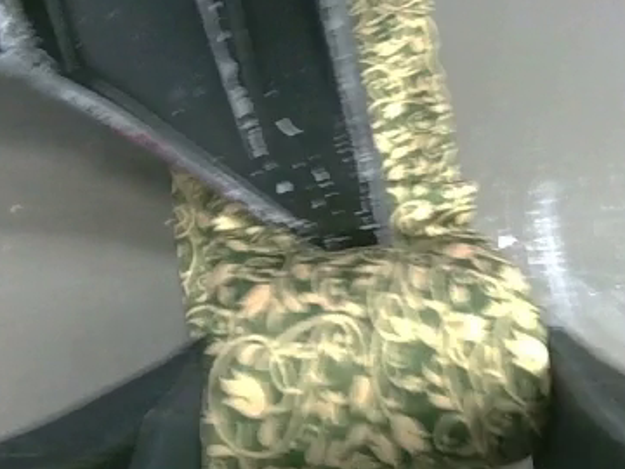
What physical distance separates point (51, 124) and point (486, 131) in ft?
0.374

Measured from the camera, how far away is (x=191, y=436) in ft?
0.324

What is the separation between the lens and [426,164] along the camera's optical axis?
0.554 feet

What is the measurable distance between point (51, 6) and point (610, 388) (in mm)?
119

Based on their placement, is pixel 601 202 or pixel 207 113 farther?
pixel 601 202

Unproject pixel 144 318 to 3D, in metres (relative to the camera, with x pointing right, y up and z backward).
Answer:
(-0.039, -0.020, -0.165)

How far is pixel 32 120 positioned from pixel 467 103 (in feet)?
0.376

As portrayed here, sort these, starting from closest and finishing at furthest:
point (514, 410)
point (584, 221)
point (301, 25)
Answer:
point (514, 410) → point (301, 25) → point (584, 221)

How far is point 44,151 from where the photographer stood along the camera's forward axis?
18.1cm

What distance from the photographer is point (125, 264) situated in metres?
0.169

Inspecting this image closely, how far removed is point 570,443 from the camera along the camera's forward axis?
0.315 ft

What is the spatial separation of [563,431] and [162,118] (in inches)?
3.76

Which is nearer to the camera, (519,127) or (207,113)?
(207,113)

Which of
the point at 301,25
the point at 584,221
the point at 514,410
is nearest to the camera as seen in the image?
the point at 514,410

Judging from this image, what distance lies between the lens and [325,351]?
0.113 metres

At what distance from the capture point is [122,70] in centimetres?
13.7

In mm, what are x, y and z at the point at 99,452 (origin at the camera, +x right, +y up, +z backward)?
(-23, -24, -76)

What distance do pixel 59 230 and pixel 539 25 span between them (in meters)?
0.139

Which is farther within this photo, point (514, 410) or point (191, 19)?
point (191, 19)

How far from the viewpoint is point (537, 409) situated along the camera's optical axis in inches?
4.33

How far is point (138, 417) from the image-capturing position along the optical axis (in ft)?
0.295

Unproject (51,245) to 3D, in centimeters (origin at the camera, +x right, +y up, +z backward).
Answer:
(-6.3, -0.3, -17.2)

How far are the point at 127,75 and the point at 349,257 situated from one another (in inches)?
2.24
